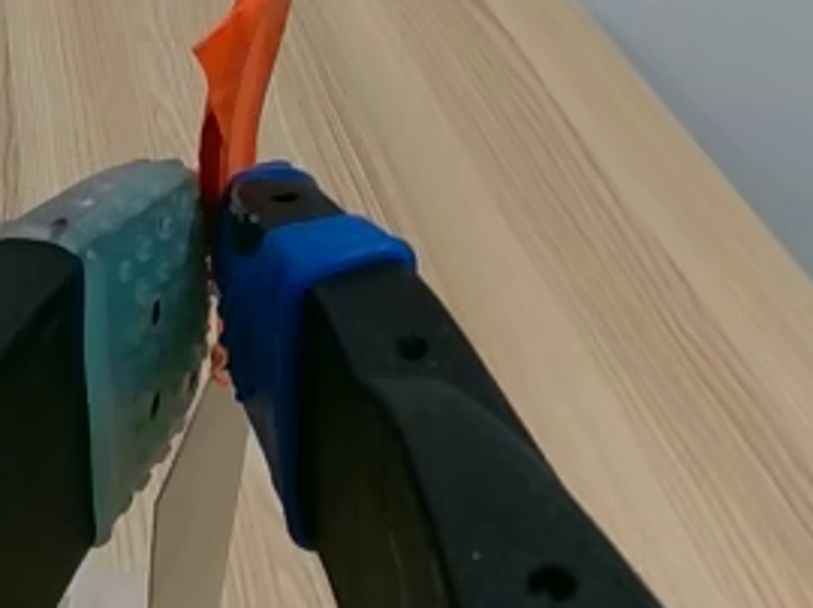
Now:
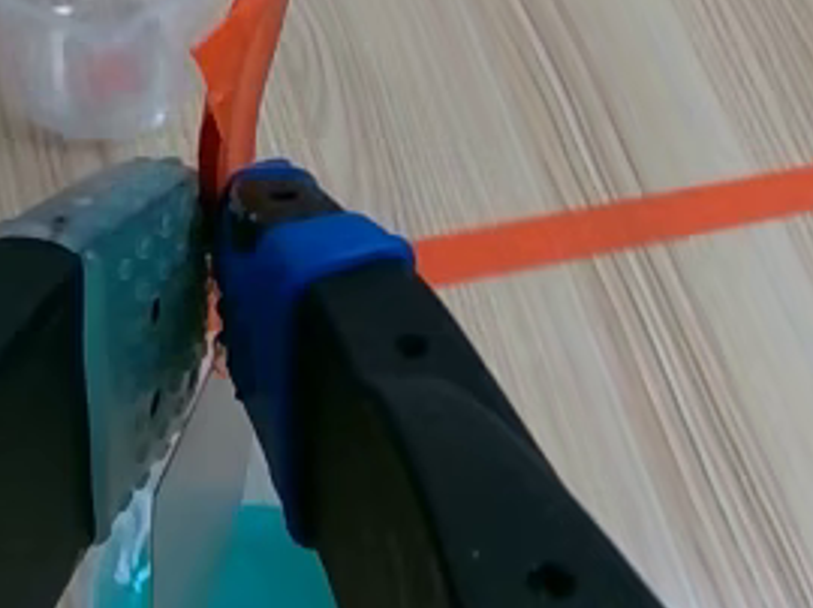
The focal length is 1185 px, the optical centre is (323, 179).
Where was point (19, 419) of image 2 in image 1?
on the gripper
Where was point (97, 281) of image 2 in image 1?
on the gripper
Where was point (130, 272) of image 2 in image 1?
on the gripper
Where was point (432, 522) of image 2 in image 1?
on the gripper
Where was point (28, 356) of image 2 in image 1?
on the gripper
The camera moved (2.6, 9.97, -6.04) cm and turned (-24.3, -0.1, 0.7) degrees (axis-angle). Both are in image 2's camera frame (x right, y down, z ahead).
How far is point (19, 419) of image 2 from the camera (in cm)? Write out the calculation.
Match in image 1: it moves with the camera, so can't triangulate
Depth by eye ≈ 9.1 cm
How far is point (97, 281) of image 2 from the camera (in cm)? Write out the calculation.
Match in image 1: it moves with the camera, so can't triangulate
Depth by eye ≈ 10.4 cm
